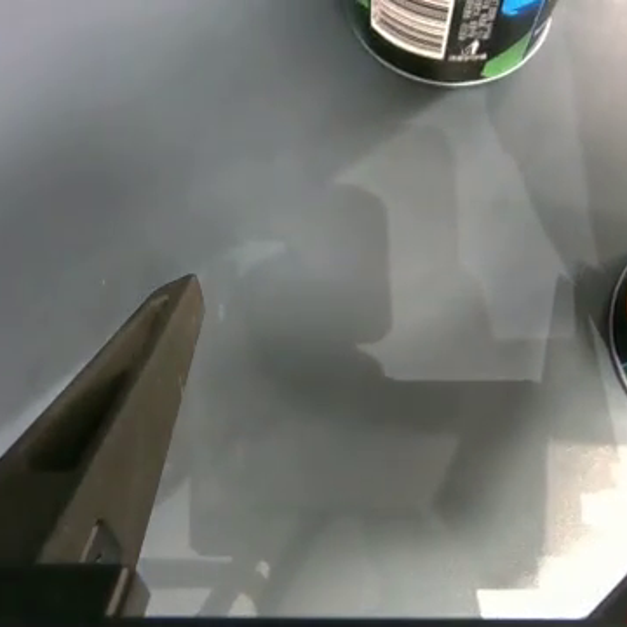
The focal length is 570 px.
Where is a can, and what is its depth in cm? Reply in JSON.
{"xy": [448, 42], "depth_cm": 16.0}
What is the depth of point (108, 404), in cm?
9.2
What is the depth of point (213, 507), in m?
0.150
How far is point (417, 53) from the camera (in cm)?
16.5
